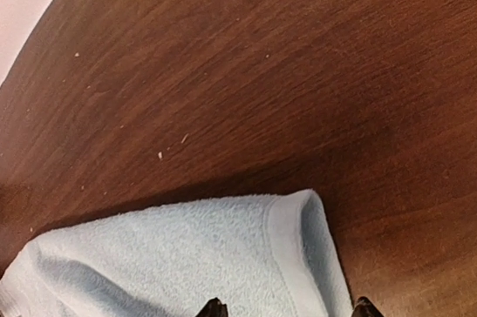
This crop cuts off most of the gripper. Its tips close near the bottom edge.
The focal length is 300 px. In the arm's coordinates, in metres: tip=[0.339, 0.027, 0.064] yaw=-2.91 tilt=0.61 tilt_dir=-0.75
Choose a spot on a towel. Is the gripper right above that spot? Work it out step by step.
Towel: at (103, 292)
Going straight down, the gripper lands at: (316, 281)
Gap right in the image: about -0.169 m
Gap up in the image: about -0.043 m
Image right, in the arm's axes = (cos(yaw), sin(yaw)) = (cos(-2.91), sin(-2.91)) = (-0.973, -0.230)
Image up, in the arm's axes = (-sin(yaw), cos(yaw)) = (0.230, -0.973)
Move = gap right * image right + gap up * image up = -0.169 * (-0.973, -0.230) + (-0.043) * (0.230, -0.973) = (0.155, 0.081) m
Target = tip + move = (0.339, 0.027) + (0.155, 0.081) = (0.494, 0.108) m
Length of the move = sqrt(0.155^2 + 0.081^2) = 0.175 m
Lined up (within 0.02 m)? 0.175 >= 0.02, so no
